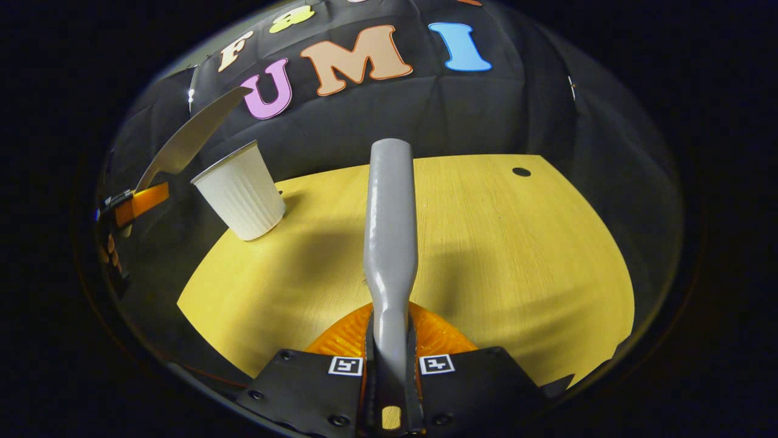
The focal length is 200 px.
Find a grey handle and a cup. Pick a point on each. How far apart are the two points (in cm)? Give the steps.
Grey handle: at (390, 262), depth ≈ 10.5 cm
Cup: at (236, 186), depth ≈ 31.2 cm
Offset across the image ≈ 33.1 cm
Depth offset = 31.2 − 10.5 = 20.7 cm
Distance = √(offset across the image² + depth offset²) = √(33.1² + 20.7²) = 39.0 cm
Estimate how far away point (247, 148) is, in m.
0.304
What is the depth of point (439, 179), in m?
0.412
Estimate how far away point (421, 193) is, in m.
0.387
